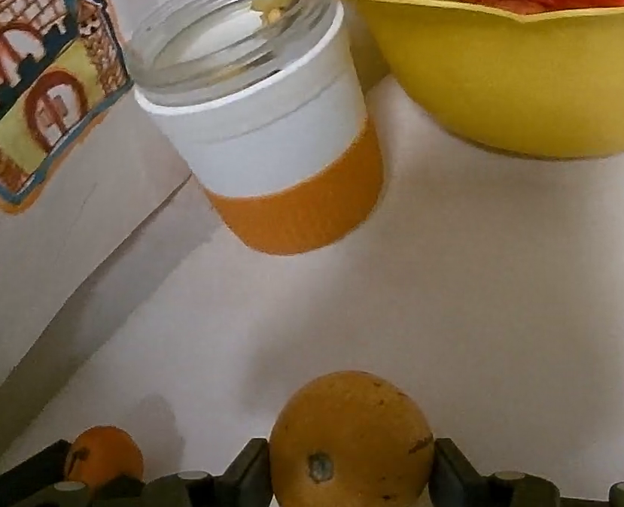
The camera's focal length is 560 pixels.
The camera sees the tabletop at (570, 289) at a depth of 0.19 metres.
Behind the yellow bowl at (555, 71), at a greater camera distance, sits the surface at (259, 201), by 0.05 metres.
Comparing the surface at (78, 383) and the surface at (469, 403), the more distant object is the surface at (78, 383).
Along the camera's viewing axis, the surface at (604, 496) is 0.14 metres out.
Relative to the camera, the surface at (113, 293) is deeper than the surface at (572, 461) by 0.10 metres.
